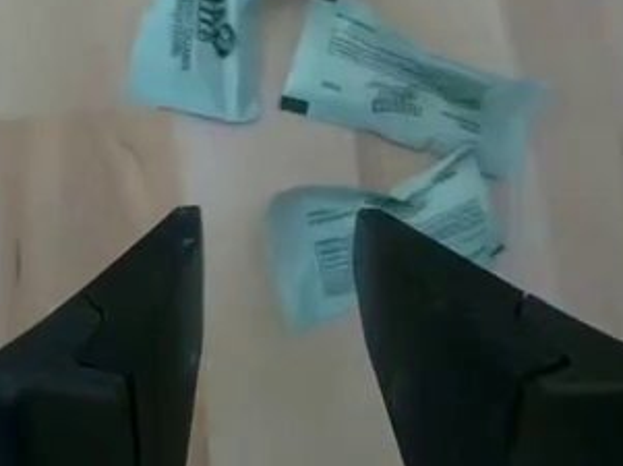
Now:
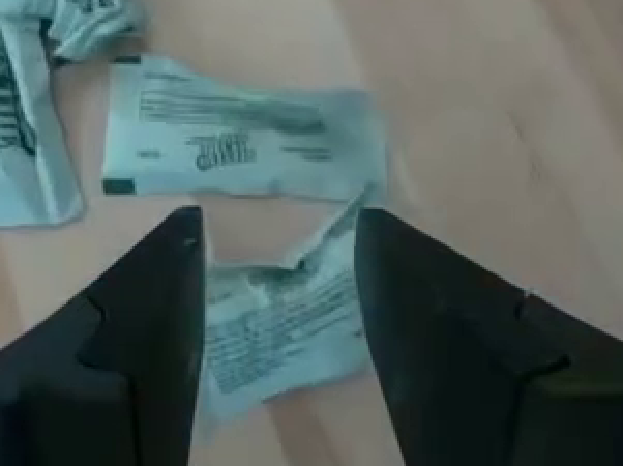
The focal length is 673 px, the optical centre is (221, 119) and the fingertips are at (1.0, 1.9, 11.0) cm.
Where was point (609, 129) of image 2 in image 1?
out of view
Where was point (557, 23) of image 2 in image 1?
out of view
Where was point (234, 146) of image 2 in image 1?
[407, 99]
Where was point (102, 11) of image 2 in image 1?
out of view
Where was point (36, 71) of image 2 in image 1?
out of view
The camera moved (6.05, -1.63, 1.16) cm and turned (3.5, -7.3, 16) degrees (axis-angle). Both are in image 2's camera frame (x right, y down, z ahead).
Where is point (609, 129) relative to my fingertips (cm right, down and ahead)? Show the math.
Match in image 1: out of view, so can't triangulate
Depth by eye ≈ 14.6 cm
Right of the camera = (x − centre x) × depth ÷ focal length = (609 − 221) × 14.6 ÷ 673 = 8.4 cm
Down from the camera = (y − centre y) × depth ÷ focal length = (129 − 119) × 14.6 ÷ 673 = 0.2 cm
Offset = (right, down, depth) − fingertips = (8.4, 0.2, 14.6) − (1.0, 1.9, 11.0) = (7.4, -1.7, 3.6) cm
If I closed now, would that point be between the fingertips? no
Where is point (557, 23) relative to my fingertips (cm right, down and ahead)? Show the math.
Match in image 1: out of view, so can't triangulate
Depth by eye ≈ 15.3 cm
Right of the camera = (x − centre x) × depth ÷ focal length = (557 − 221) × 15.3 ÷ 673 = 7.6 cm
Down from the camera = (y − centre y) × depth ÷ focal length = (23 − 119) × 15.3 ÷ 673 = -2.2 cm
Offset = (right, down, depth) − fingertips = (7.6, -2.2, 15.3) − (1.0, 1.9, 11.0) = (6.6, -4.1, 4.3) cm
If I closed now, would that point be between the fingertips? no
